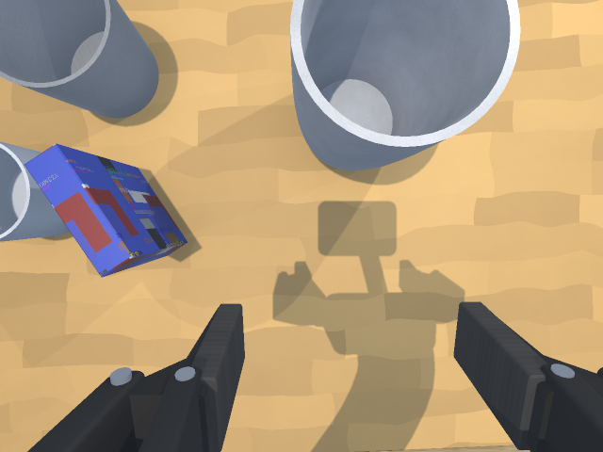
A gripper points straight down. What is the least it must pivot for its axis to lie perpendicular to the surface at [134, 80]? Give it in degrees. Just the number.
86
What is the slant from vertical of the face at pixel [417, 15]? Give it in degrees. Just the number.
1
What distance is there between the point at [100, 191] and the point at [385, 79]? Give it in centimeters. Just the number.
21.8
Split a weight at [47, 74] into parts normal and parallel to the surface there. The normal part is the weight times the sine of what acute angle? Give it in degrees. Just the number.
4
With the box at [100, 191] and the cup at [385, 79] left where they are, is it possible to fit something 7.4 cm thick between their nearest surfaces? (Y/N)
Y
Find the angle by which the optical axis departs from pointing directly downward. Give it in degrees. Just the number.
2
